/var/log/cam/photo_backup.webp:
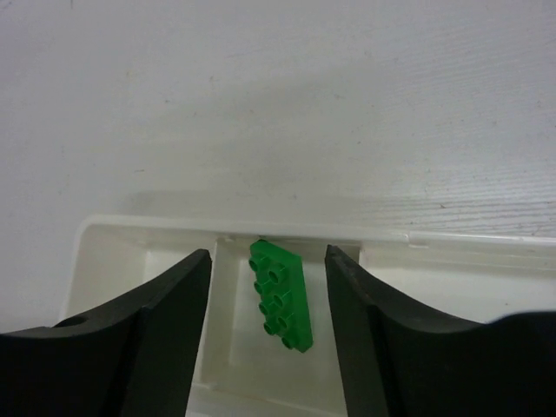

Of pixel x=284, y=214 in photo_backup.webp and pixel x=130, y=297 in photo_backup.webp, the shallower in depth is pixel x=130, y=297 in photo_backup.webp.
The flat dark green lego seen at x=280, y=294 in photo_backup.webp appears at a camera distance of 20.2 cm.
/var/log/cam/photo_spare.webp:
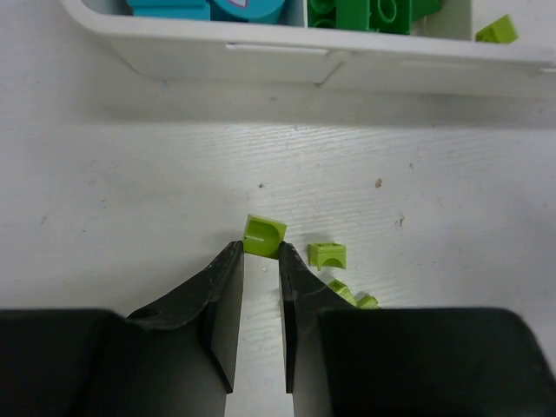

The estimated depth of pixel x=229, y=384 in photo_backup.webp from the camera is 23.0 cm.
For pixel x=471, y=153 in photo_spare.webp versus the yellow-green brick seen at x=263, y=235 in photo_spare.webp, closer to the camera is the yellow-green brick seen at x=263, y=235 in photo_spare.webp.
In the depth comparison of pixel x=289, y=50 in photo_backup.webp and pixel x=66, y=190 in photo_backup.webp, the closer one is pixel x=289, y=50 in photo_backup.webp.
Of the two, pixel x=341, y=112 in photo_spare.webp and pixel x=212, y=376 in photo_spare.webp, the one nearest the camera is pixel x=212, y=376 in photo_spare.webp.
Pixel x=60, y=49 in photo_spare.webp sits 16.4 cm from the camera.
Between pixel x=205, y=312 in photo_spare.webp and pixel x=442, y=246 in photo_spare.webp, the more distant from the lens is pixel x=442, y=246 in photo_spare.webp.
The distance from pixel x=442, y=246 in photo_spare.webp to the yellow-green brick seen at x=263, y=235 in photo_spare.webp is 12.4 cm.
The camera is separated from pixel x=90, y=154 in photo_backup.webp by 31.1 cm.
